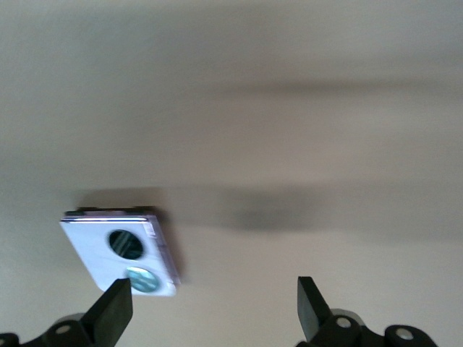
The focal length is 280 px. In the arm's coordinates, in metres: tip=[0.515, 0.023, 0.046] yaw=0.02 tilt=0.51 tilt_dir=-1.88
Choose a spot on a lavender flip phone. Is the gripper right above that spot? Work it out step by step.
Lavender flip phone: pixel (119, 249)
Where the gripper would land: (232, 222)
Error right in the image: about -0.090 m
Error up in the image: about -0.028 m
Image right, in the arm's axes = (cos(yaw), sin(yaw)) = (cos(0.02), sin(0.02)) = (1.000, 0.020)
Image up, in the arm's axes = (-sin(yaw), cos(yaw)) = (-0.020, 1.000)
Move = error right * image right + error up * image up = -0.090 * (1.000, 0.020) + (-0.028) * (-0.020, 1.000) = (-0.089, -0.030) m
Goal = tip + move = (0.515, 0.023) + (-0.089, -0.030) = (0.426, -0.007) m
Distance to move = sqrt((-0.089)^2 + (-0.030)^2) = 0.094 m
Lined up (within 0.02 m)? 0.094 >= 0.02, so no
